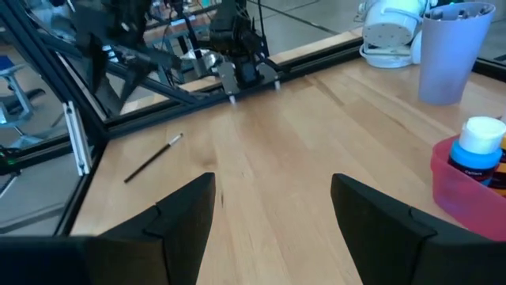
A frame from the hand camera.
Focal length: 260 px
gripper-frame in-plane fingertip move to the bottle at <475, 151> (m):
right by 0.181 and down by 0.030
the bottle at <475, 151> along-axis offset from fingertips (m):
0.105
